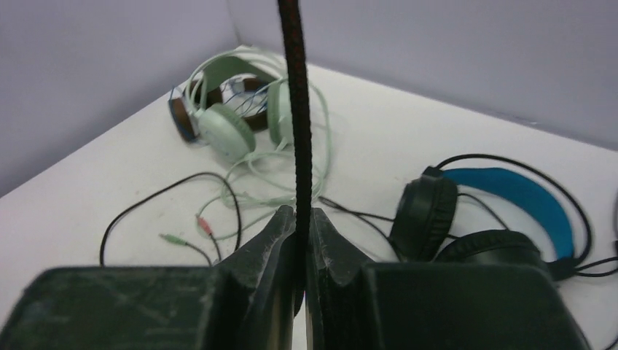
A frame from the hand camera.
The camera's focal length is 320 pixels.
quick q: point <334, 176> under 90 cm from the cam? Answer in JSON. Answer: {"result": true}
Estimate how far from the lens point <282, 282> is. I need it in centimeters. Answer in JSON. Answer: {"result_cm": 9}
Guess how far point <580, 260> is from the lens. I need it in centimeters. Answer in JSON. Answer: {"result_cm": 31}
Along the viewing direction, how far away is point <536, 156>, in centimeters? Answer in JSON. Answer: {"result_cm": 46}
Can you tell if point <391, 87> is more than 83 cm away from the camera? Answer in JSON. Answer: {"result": false}
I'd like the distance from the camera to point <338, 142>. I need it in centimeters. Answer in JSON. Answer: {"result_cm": 55}
